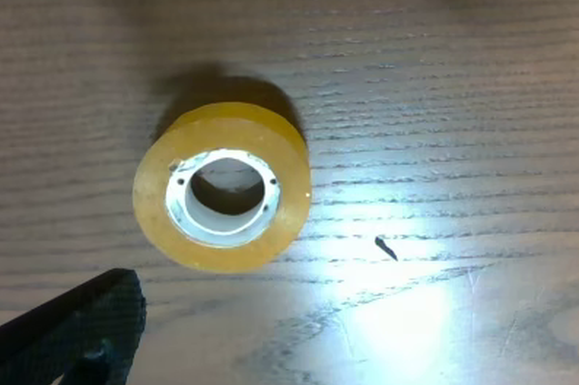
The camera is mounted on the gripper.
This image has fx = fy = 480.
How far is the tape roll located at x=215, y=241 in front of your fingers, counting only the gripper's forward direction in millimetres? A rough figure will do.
52

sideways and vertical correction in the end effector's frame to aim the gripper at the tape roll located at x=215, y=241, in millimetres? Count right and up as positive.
-46, -28

